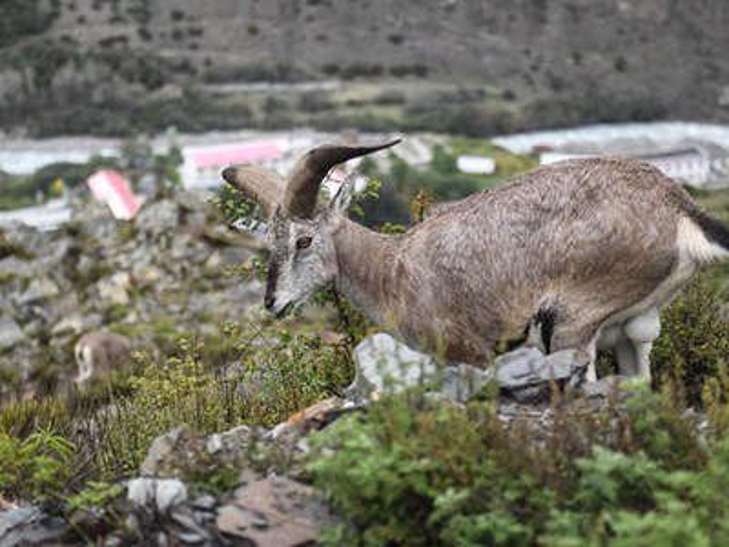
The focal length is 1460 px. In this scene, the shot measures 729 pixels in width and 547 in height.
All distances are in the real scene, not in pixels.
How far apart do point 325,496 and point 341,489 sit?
408mm

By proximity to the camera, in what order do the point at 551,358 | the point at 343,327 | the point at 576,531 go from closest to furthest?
1. the point at 576,531
2. the point at 551,358
3. the point at 343,327

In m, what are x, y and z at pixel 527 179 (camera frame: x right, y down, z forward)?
(1.00, -0.57, 8.97)

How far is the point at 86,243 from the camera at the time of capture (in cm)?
2974

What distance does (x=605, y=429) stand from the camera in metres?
6.93

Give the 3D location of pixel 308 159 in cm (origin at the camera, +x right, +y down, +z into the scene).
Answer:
(-34, -70, 904)

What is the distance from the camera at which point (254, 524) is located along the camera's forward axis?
22.1ft

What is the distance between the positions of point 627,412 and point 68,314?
22.2m

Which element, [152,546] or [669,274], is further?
[669,274]

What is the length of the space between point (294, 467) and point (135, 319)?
65.8 ft

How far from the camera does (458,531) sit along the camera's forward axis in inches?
246

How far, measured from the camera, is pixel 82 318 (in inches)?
1100

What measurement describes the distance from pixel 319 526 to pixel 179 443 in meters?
1.26

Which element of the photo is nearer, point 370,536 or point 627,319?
point 370,536

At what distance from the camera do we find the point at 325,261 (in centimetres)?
939

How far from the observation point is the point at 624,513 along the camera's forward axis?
5.77 m

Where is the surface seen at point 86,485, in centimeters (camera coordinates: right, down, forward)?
(-148, 113, 775)

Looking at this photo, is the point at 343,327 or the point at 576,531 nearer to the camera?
the point at 576,531

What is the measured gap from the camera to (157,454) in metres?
7.69

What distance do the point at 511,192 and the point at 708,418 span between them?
7.38 ft

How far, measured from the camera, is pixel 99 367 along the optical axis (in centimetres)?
2195

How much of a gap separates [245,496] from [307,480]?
0.33 meters

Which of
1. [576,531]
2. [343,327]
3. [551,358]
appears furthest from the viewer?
[343,327]
